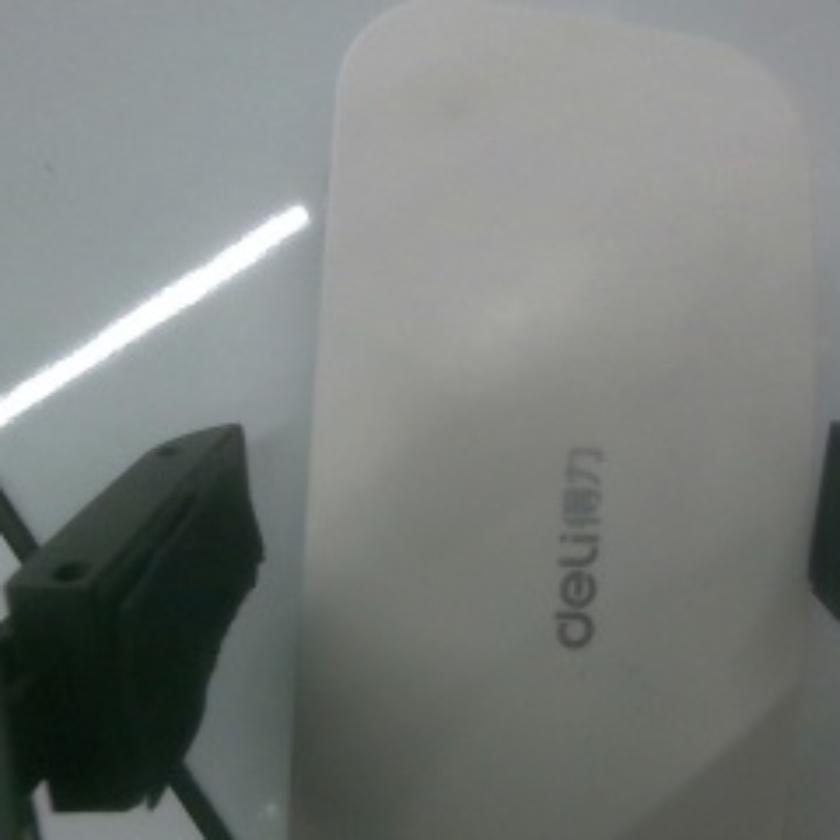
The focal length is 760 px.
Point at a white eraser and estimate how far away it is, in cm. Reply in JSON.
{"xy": [558, 435], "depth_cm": 8.9}
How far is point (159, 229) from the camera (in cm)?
10.7
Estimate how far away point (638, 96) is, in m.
0.094
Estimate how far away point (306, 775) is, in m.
0.086
